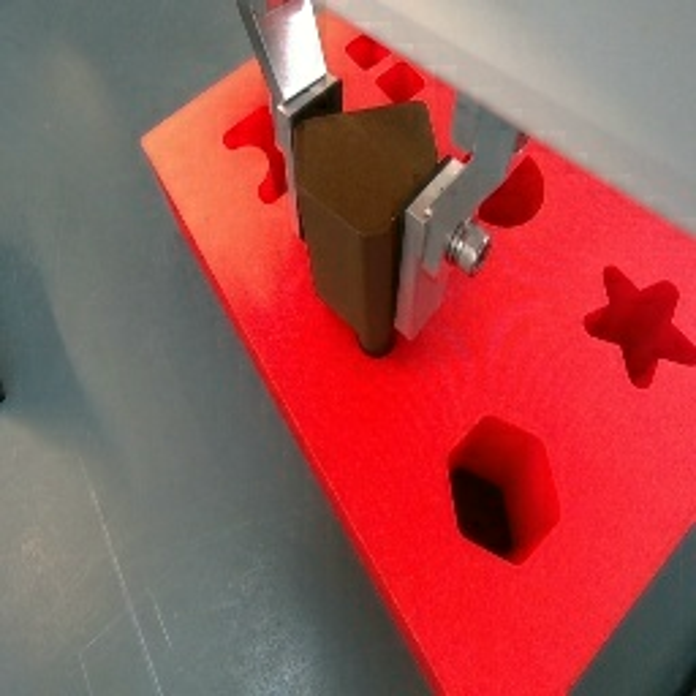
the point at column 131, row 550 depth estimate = 18.0 cm
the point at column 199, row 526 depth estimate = 18.2 cm
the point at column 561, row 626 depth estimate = 11.8 cm
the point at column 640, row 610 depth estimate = 16.0 cm
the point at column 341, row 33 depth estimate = 21.6 cm
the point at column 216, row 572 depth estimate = 17.5 cm
